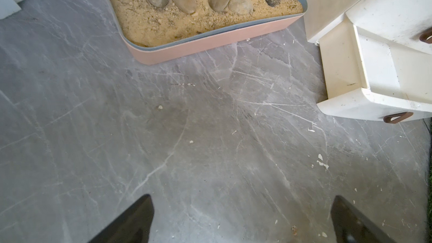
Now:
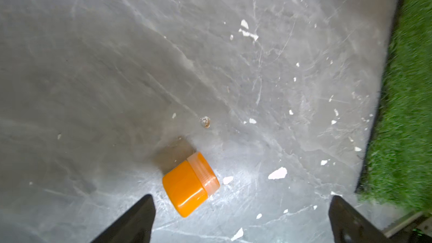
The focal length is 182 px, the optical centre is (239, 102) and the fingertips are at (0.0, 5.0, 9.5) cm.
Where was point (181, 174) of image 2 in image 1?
out of view
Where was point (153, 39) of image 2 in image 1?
[270, 165]
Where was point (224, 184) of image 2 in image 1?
out of view
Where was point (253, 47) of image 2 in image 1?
[325, 174]
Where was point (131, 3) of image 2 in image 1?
[262, 144]
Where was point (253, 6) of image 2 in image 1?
[326, 144]
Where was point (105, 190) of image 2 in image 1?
out of view
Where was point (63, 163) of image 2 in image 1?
out of view
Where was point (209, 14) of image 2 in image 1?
[300, 150]
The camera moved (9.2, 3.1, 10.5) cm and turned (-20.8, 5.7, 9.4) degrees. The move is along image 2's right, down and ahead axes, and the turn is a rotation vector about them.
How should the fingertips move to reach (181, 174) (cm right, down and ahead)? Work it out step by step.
Match in image 1: out of view, so can't triangulate
Depth by eye ≈ 13.6 cm
Right of the camera ≈ -4.3 cm
Down from the camera ≈ 5.1 cm
From the fingertips = (right, down, depth) - fingertips = (-4.3, 5.1, 13.6) - (0.0, 5.0, 9.5) = (-4.3, 0.1, 4.1) cm
Would closing now pinch that exact spot? no
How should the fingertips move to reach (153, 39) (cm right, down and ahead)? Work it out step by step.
Match in image 1: (270, 165)
Lens distortion: small
Corrected for the turn = (270, 165) rotated by (20.8, -5.7, -9.4) degrees = (254, 92)
Parallax in x = 254 - 153 = 101 px
Pixels from centre = 254 - 239 = 15 px
Depth = (focal length * move right - pixels from centre * move ahead) / parallax = (182 * 9.2 - 15 * 10.5) / 101 = (1674.4 - 157.5) / 101 = 1516.9 / 101 = 15.0 cm
Right of the camera ≈ -7.1 cm
Down from the camera ≈ -4.9 cm
From the fingertips = (right, down, depth) - fingertips = (-7.1, -4.9, 15.0) - (0.0, 5.0, 9.5) = (-7.1, -9.9, 5.5) cm
Would closing now pinch that exact spot? no
